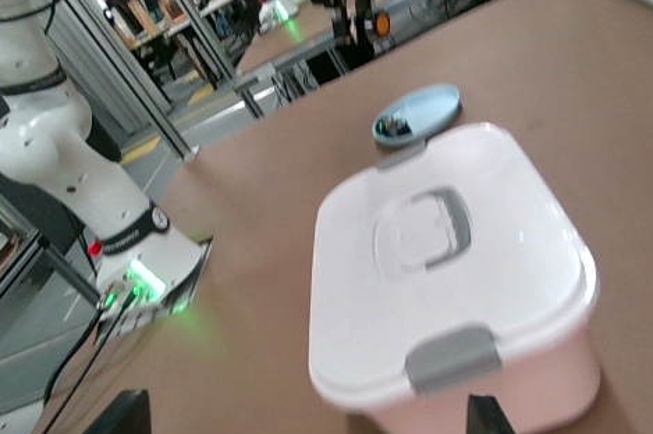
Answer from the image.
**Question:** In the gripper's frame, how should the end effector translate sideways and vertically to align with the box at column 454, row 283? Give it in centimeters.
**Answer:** right: 9.8; down: 3.1

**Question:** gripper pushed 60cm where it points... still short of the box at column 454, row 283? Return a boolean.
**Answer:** False

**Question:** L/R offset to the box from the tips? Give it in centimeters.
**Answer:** right: 9.8

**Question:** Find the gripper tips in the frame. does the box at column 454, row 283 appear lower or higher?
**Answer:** Higher

